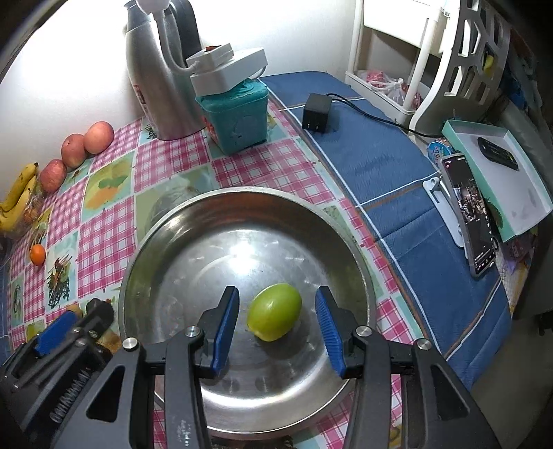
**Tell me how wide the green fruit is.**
About 4.9 cm.

